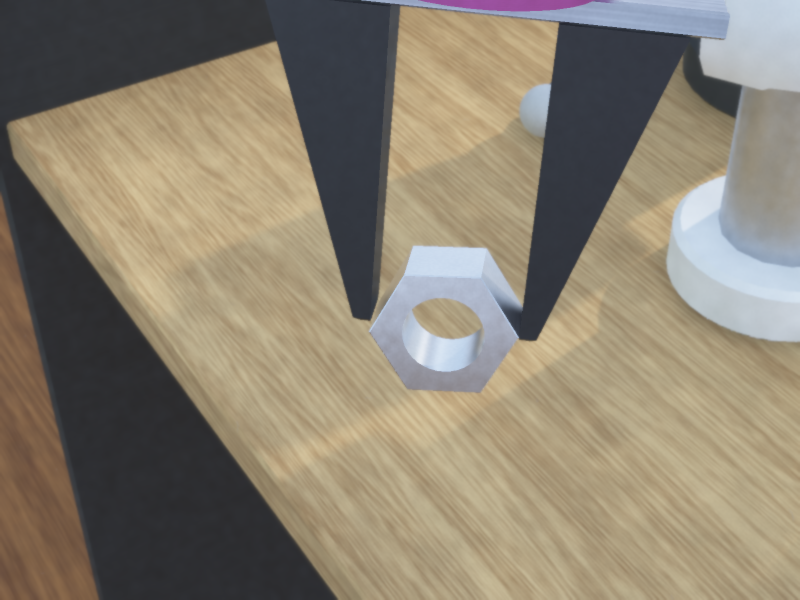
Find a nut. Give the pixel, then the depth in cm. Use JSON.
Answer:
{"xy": [435, 354], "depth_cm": 33.9}

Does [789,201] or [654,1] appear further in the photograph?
[789,201]

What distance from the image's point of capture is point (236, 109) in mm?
904

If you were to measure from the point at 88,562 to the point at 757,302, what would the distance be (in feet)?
3.531

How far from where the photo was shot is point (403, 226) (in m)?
0.802

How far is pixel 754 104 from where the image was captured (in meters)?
0.675

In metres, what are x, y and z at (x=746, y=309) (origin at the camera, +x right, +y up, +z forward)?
(0.184, -0.005, 0.709)

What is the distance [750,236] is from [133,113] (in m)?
0.422

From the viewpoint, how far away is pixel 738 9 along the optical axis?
0.632 metres

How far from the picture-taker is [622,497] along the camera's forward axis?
0.636 meters

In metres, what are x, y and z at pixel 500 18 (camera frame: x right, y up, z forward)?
(0.075, 0.210, 1.000)

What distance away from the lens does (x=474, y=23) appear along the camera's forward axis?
3.263ft

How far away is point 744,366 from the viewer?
70.6cm

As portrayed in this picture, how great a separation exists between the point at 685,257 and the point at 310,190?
239mm

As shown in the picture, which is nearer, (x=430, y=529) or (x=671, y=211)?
(x=430, y=529)

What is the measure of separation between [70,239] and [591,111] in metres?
0.733

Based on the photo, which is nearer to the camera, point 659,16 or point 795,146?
point 659,16

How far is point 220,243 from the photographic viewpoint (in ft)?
2.593
